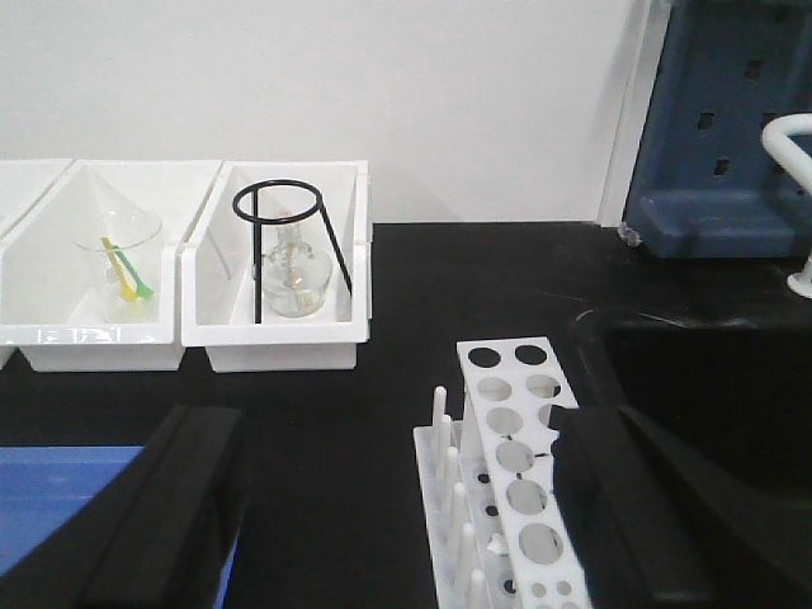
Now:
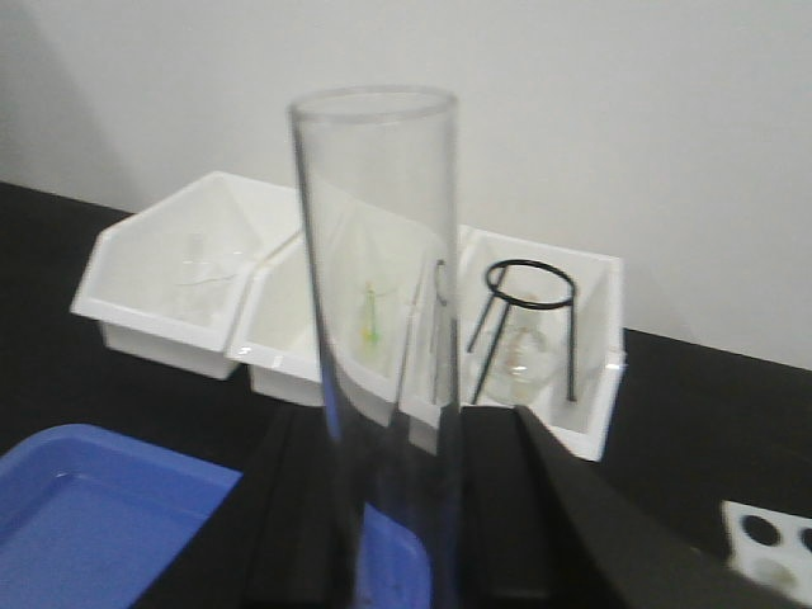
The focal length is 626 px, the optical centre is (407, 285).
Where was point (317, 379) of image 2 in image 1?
[86, 343]
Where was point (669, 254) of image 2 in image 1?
[415, 146]
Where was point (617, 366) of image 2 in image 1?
[363, 256]
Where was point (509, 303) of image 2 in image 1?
[259, 224]
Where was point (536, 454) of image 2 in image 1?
on the gripper
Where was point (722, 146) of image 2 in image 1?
[431, 36]
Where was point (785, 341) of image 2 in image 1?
[528, 201]
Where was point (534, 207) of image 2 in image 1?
[285, 127]
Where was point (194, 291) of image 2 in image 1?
out of view
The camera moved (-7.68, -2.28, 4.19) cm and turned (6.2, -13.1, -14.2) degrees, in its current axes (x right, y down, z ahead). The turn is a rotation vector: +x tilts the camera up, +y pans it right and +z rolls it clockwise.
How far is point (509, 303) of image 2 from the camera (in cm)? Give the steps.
In image 1: (259, 224)
Lens distortion: small
Without the rotation = (259, 224) rotated by (-6.2, 13.1, 14.2) degrees = (414, 276)
Shift in x = 414 - 509 = -95 px
Pixels from centre = 414 - 407 = 7 px
Depth = (focal length * move right - pixels from centre * move ahead) / shift = (626 * (-7.68) - 7 * 4.19) / (-95) = (-4807.68 - 29.33) / (-95) = -4837.01 / (-95) = 50.9 cm
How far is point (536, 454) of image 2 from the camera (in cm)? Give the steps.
In image 1: it moves with the camera, so can't triangulate
Depth by eye: about 9.6 cm
